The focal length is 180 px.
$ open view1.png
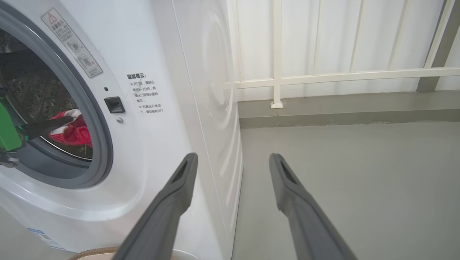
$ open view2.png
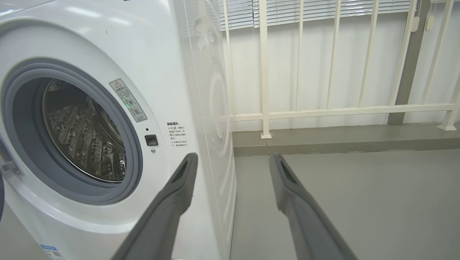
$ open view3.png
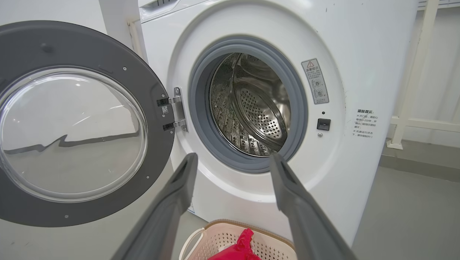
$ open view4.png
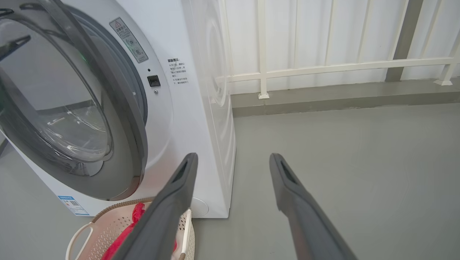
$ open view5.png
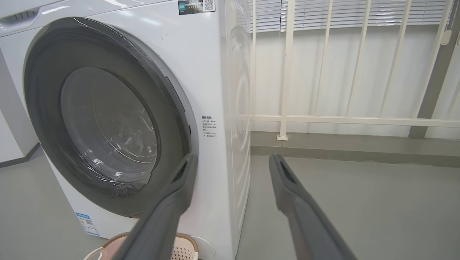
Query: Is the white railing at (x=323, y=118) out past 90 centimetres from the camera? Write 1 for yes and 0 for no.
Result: 1
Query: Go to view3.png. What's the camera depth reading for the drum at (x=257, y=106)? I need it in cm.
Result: 81.9 centimetres
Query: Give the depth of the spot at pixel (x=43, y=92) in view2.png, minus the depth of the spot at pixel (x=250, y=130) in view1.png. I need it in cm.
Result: -68.7 centimetres
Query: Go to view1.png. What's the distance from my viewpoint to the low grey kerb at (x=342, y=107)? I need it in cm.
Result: 107.5 centimetres
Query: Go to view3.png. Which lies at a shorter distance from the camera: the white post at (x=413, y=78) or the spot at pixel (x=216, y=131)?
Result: the spot at pixel (x=216, y=131)
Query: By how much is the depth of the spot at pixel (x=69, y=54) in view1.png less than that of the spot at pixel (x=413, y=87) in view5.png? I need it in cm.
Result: 92.7 centimetres
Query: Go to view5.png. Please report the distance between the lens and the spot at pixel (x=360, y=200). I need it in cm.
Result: 83.6 centimetres
